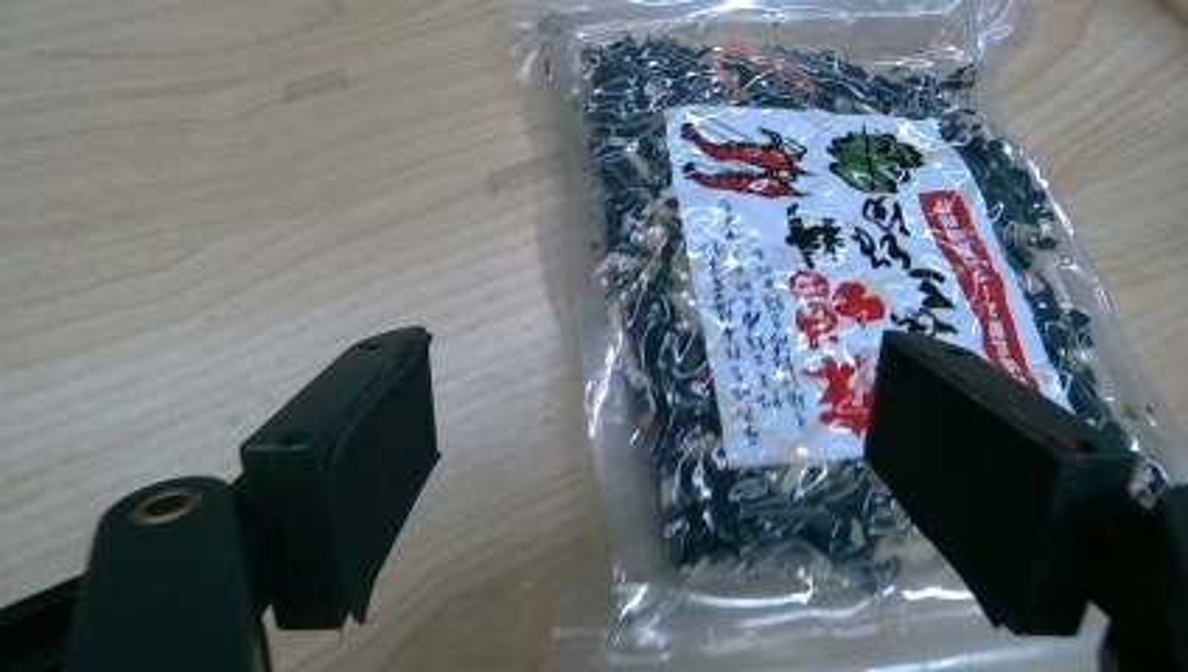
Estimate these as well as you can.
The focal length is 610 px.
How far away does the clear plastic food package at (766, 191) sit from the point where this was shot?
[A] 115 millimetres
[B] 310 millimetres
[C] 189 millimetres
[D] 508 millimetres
[C] 189 millimetres
